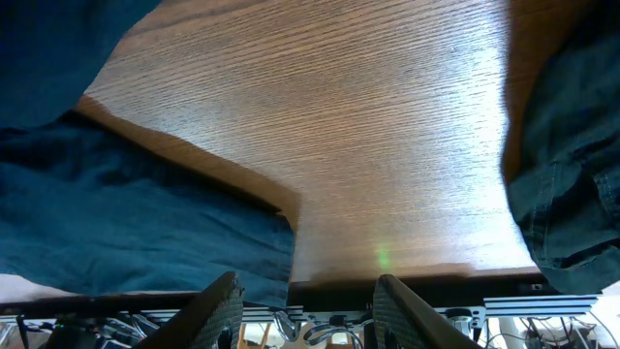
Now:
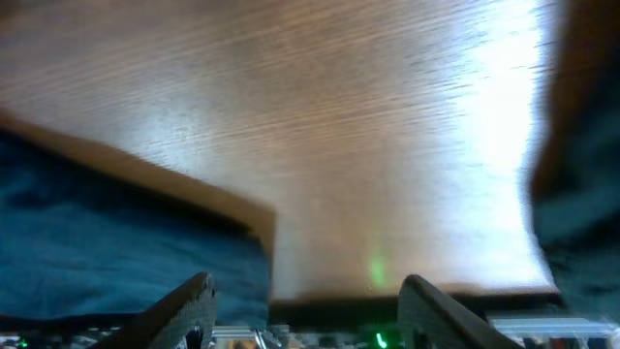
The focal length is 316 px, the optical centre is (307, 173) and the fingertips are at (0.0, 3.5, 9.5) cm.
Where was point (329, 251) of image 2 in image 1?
[342, 231]
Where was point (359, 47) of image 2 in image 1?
[369, 59]
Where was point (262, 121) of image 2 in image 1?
[293, 114]
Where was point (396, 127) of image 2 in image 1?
[395, 119]
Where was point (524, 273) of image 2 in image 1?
[509, 254]
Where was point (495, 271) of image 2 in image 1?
[484, 253]
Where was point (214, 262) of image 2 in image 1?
[245, 241]
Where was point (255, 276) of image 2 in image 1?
[279, 255]
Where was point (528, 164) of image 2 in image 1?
[497, 149]
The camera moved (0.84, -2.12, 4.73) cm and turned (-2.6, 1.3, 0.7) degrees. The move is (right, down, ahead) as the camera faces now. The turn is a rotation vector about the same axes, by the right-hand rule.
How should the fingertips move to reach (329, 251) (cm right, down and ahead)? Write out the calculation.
Match in image 1: (342, 231)
Lens distortion: small
With the camera's turn undone = (342, 231) rotated by (2.6, -1.3, -0.7) degrees = (335, 216)
Shift in y = 216 - 251 = -35 px
Pixels from centre = 216 - 173 = 43 px
Depth = (focal length * move down - pixels from centre * move ahead) / shift = (316 * (-2.12) - 43 * 4.73) / (-35) = (-669.92 - 203.39) / (-35) = -873.31 / (-35) = 25.0 cm
Right of the camera = (x - centre x) * depth / focal length = (329 - 307) * 25.0 / 316 = 1.7 cm
Down from the camera = (y - centre y) * depth / focal length = (251 - 173) * 25.0 / 316 = 6.2 cm
From the fingertips = (right, down, depth) - fingertips = (1.7, 6.2, 25.0) - (0.0, 3.5, 9.5) = (1.7, 2.7, 15.5) cm
If I closed now, would that point be between the fingertips? no
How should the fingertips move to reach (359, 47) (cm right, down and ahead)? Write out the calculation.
Match in image 1: (369, 59)
Lens distortion: small
With the camera's turn undone = (369, 59) rotated by (2.6, -1.3, -0.7) degrees = (361, 42)
Shift in y = 42 - 47 = -5 px, too small to triangulate
Depth: about 11.7 cm
Right of the camera = (x - centre x) * depth / focal length = (359 - 307) * 11.7 / 316 = 1.9 cm
Down from the camera = (y - centre y) * depth / focal length = (47 - 173) * 11.7 / 316 = -4.7 cm
From the fingertips = (right, down, depth) - fingertips = (1.9, -4.7, 11.7) - (0.0, 3.5, 9.5) = (1.9, -8.2, 2.2) cm
If I closed now, would that point be between the fingertips? no
